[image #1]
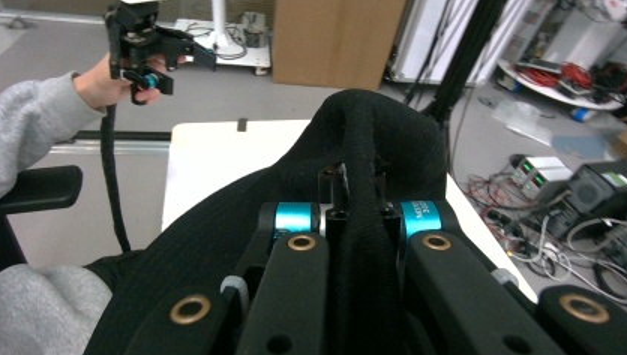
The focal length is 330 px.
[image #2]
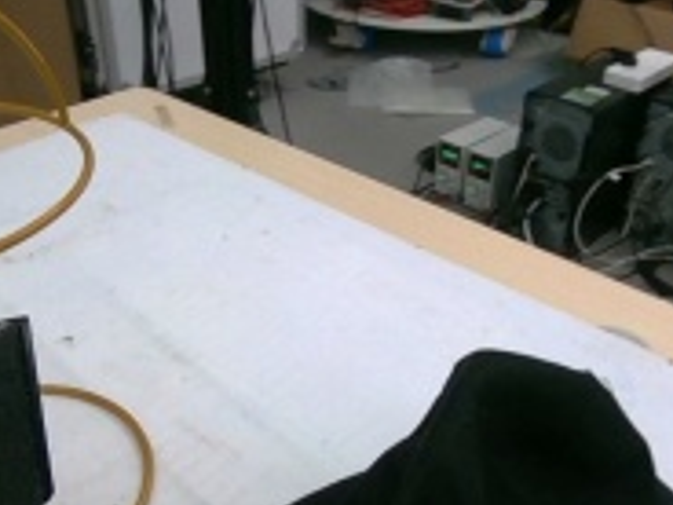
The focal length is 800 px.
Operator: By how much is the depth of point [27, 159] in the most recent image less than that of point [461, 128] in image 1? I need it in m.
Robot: 1.43
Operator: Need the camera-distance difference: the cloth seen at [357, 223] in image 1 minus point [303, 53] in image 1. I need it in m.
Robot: -1.95
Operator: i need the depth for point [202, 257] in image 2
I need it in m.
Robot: 0.59
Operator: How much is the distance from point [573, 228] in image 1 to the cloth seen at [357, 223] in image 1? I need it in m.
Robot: 1.81
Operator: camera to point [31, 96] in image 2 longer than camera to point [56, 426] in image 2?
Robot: Yes.
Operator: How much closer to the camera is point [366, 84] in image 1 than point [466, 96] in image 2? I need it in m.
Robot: 0.54
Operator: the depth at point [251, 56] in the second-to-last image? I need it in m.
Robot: 2.18
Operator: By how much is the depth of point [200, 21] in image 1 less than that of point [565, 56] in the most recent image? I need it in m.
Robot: 0.72
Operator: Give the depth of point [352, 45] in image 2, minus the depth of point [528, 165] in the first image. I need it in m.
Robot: 1.51
